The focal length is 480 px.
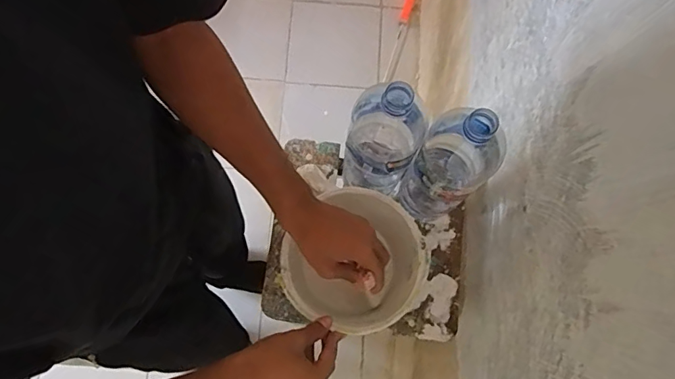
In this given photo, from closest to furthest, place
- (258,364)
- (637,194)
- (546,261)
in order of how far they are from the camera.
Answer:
(637,194)
(258,364)
(546,261)

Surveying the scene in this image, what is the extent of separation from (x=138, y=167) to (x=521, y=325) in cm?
48.3

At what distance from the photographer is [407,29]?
5.467 feet

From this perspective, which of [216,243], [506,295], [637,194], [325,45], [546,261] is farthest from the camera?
[325,45]

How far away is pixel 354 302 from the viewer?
0.716 metres

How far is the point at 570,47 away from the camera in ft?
1.838

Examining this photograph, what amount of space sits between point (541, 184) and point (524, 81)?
178 millimetres

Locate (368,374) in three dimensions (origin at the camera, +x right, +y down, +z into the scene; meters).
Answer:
(0.089, 0.535, 1.382)

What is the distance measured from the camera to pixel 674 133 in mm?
373

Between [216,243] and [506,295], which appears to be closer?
[506,295]

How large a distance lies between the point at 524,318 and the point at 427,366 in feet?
1.615

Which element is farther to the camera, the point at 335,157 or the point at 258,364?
the point at 335,157

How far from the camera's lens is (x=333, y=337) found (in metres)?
0.569

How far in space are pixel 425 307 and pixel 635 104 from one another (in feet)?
1.367

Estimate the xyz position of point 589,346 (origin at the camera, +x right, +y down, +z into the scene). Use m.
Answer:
(0.234, 0.146, 0.449)

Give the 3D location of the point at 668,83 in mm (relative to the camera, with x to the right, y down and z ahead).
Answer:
(265, -85, 386)

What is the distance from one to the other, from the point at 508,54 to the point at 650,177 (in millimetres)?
438

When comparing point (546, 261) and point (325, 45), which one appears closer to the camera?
point (546, 261)

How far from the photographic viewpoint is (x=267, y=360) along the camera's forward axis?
493mm

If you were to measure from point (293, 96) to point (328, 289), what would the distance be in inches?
39.35

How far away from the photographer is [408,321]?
72.3cm

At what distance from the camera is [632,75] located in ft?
1.425

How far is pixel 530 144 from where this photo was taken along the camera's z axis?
643 mm
